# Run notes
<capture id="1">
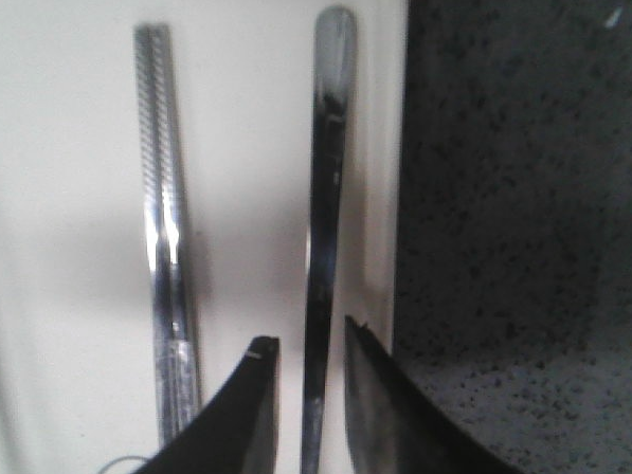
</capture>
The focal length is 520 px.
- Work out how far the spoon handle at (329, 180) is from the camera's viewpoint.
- 13.0 cm
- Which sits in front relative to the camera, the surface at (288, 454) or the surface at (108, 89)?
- the surface at (108, 89)
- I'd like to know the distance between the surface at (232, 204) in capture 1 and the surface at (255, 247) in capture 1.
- 1.3 cm
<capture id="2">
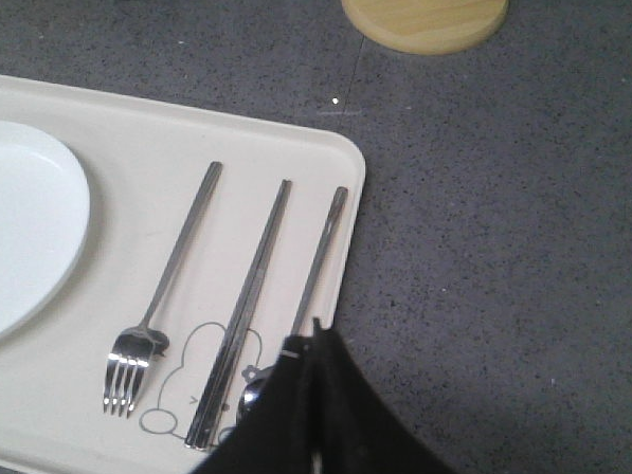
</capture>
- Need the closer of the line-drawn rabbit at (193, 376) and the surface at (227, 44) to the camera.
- the line-drawn rabbit at (193, 376)
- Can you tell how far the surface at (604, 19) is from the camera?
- 46.8 cm
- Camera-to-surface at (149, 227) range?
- 36.4 cm
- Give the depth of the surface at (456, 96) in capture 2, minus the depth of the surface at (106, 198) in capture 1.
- 29.4 cm
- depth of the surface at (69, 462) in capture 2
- 29.2 cm
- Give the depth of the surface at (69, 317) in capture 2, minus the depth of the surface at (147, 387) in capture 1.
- 18.6 cm
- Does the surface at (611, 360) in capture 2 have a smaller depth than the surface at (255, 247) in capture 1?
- no
